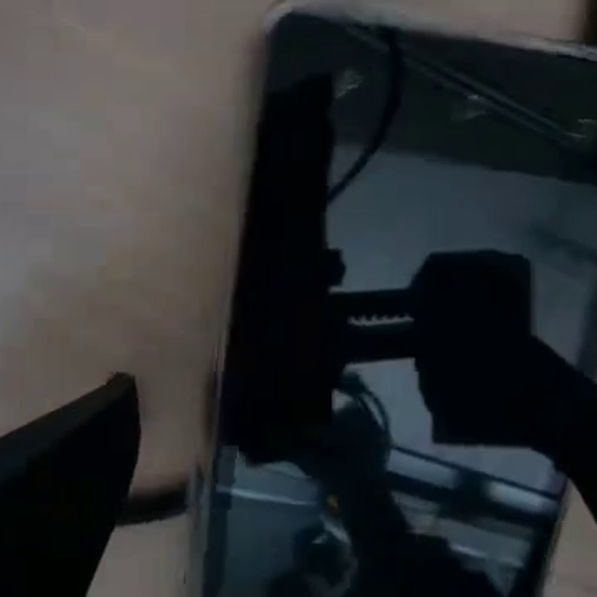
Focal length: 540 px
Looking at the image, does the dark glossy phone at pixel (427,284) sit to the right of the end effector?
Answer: Yes
